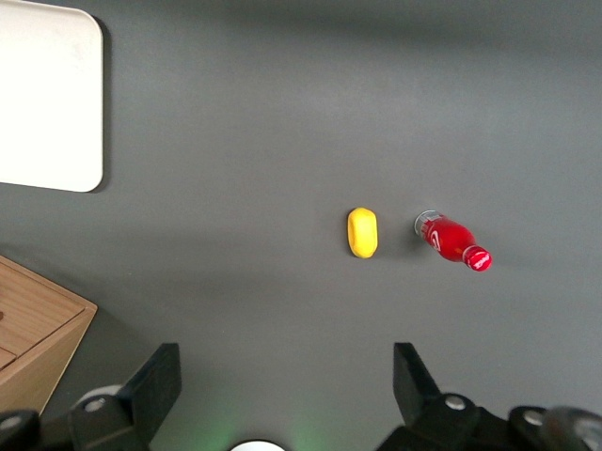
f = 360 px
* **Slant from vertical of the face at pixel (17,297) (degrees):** 1
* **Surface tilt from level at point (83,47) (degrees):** 0
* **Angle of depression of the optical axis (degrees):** 77
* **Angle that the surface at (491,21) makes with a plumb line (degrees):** 90
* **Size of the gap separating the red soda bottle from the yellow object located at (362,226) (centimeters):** 6.6
